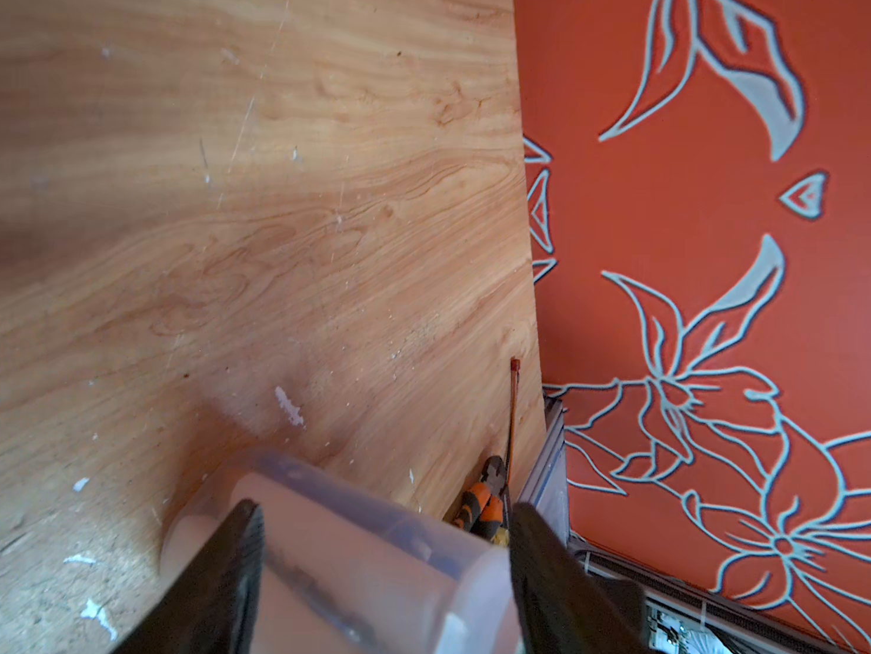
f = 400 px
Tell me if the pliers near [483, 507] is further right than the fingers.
yes
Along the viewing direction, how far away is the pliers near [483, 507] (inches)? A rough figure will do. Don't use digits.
fifteen inches
